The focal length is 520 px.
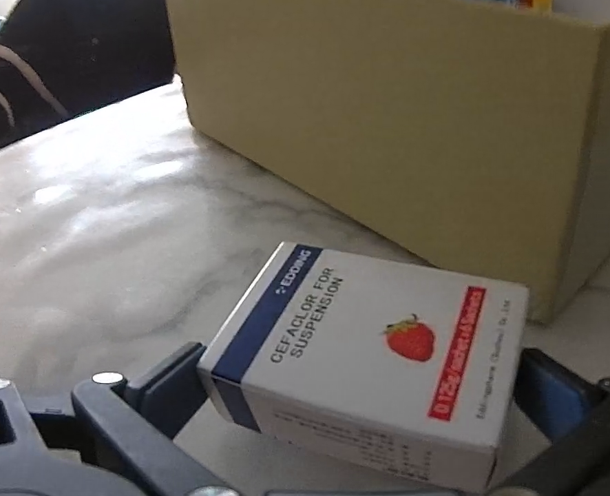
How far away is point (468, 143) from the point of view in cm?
16.6

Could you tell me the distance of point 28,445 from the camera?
7.0 cm

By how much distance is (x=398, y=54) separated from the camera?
17.2cm

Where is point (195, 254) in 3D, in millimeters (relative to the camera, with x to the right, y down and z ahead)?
(-53, 3, 245)

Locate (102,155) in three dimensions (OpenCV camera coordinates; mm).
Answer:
(-150, -66, 352)

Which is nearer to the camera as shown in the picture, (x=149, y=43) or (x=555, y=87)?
(x=555, y=87)

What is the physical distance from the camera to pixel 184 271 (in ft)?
0.772

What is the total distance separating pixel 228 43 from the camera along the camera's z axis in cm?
26.7

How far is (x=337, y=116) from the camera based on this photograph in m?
0.220

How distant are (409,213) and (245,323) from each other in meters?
0.098

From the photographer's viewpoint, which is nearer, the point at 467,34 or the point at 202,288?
the point at 467,34

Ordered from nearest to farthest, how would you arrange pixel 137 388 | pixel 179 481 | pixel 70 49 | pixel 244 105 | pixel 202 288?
pixel 179 481 < pixel 137 388 < pixel 202 288 < pixel 244 105 < pixel 70 49

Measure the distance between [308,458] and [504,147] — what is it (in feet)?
0.385

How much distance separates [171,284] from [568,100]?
17.9 cm

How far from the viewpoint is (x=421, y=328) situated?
5.12 inches

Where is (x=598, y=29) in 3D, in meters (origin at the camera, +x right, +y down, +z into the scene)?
(0.076, -0.058, 0.109)

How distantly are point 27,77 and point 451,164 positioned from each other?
2.730 ft

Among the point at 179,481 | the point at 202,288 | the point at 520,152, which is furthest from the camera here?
the point at 202,288

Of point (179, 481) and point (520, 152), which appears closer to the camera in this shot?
point (179, 481)

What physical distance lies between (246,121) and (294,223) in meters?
0.076

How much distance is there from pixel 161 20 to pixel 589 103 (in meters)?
0.931

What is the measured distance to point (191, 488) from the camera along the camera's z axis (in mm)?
67

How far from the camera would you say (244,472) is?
15.0 centimetres
